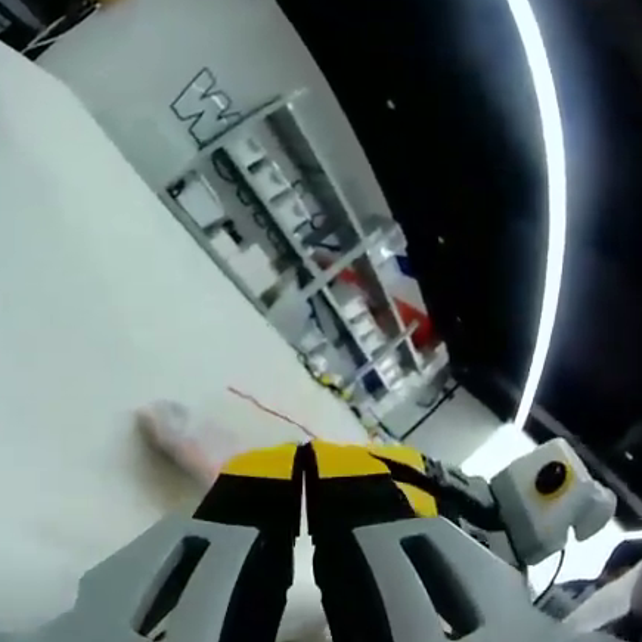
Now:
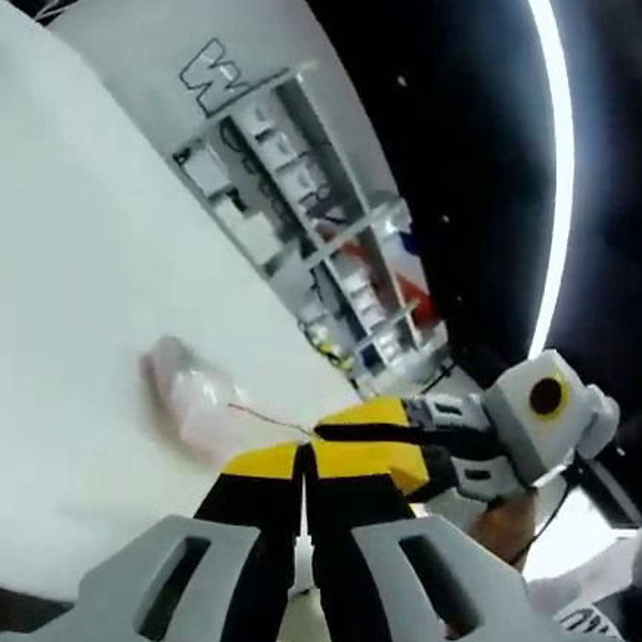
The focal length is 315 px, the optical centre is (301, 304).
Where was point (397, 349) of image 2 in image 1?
[399, 372]
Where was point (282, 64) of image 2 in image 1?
[273, 92]
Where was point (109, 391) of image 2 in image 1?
[98, 471]
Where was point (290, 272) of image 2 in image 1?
[287, 303]
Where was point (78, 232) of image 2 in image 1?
[61, 296]
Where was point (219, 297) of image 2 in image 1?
[211, 344]
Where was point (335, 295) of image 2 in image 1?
[334, 323]
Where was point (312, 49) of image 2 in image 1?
[301, 76]
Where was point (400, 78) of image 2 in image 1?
[389, 102]
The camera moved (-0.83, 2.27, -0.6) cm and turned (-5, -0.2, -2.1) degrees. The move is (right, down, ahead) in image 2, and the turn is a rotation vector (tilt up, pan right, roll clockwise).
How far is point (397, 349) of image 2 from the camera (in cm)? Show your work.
Same point in image 1: (399, 372)
Lens distortion: small
With the camera's turn undone = (399, 372) rotated by (5, 0.2, 2.1) degrees = (397, 347)
Parallax in y = 347 - 349 = -2 px, too small to triangulate
Depth by eye: about 451.7 cm
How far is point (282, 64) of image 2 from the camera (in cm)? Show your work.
Same point in image 1: (273, 92)
Lens distortion: too large to triangulate
Depth by eye: about 223.3 cm
